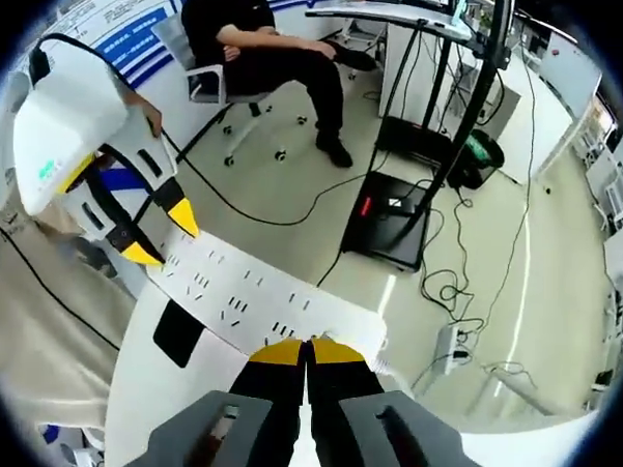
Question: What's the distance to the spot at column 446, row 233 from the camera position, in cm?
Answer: 92.9 centimetres or so.

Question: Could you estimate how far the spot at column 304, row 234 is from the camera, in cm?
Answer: The camera is 101.6 centimetres from the spot at column 304, row 234.

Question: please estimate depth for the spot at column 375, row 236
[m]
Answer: It's roughly 0.906 metres from the lens.

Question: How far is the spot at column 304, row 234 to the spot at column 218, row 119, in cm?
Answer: Approximately 129.9 centimetres.

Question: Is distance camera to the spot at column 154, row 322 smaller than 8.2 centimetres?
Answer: No

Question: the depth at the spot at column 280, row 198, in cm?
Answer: I'd estimate 110.8 centimetres.

